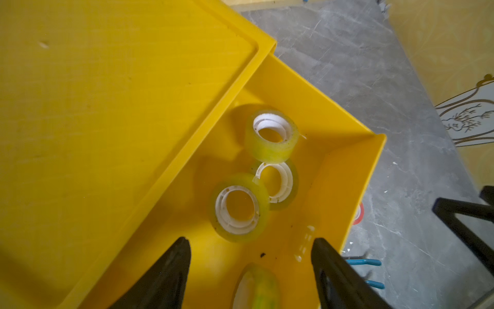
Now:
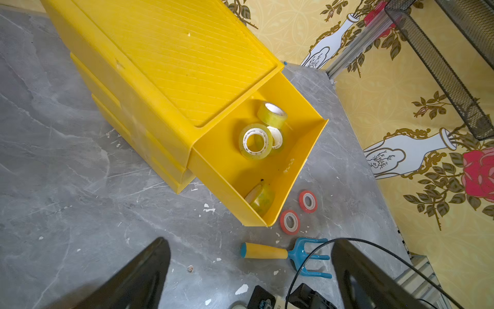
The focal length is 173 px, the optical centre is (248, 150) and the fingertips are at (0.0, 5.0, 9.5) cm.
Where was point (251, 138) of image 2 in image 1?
[233, 198]
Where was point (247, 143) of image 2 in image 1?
[226, 207]
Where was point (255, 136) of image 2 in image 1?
[239, 193]
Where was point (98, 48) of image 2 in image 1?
out of view
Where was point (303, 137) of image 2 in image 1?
[335, 154]
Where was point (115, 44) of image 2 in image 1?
out of view
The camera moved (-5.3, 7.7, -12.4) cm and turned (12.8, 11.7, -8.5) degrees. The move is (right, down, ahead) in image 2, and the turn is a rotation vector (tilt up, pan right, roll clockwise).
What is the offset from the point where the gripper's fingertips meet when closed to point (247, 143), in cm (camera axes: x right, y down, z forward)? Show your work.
Match in image 1: (226, 207)
Lens distortion: small
With the camera's turn undone = (226, 207) rotated by (-12.8, -11.7, 8.5) degrees = (171, 251)
Shift in y = 251 - 143 = 108 px
Pixels from centre = 251 - 150 = 101 px
Depth = (focal length * move down - pixels from centre * move ahead) / shift = (173 * 7.7 - 101 * (-12.4)) / 108 = (1332.1 - (-1252.4)) / 108 = 2584.5 / 108 = 23.9 cm
Right of the camera = (x - centre x) * depth / focal length = (247 - 248) * 23.9 / 173 = -0.1 cm
Down from the camera = (y - centre y) * depth / focal length = (143 - 150) * 23.9 / 173 = -1.0 cm
Offset = (right, down, depth) - fingertips = (-0.1, -1.0, 23.9) - (0.0, 5.0, 9.5) = (-0.1, -6.0, 14.4) cm
If I closed now, would that point be between the fingertips? no
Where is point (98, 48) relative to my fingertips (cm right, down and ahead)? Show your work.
Match in image 1: out of view, so can't triangulate
Estimated depth ≈ 15.8 cm
Right of the camera ≈ -13.8 cm
Down from the camera ≈ -8.7 cm
Offset = (right, down, depth) - fingertips = (-13.8, -8.7, 15.8) - (0.0, 5.0, 9.5) = (-13.8, -13.7, 6.3) cm
If I closed now, would that point be between the fingertips? no
